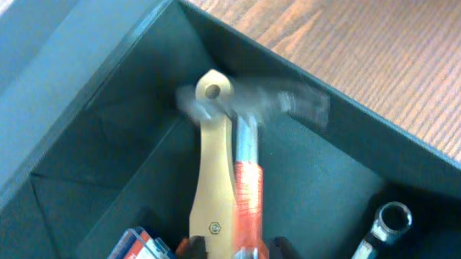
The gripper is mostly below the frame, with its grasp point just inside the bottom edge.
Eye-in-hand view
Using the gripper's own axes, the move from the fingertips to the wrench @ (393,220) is 3.5 in right, 1.2 in down and 2.1 in forward.
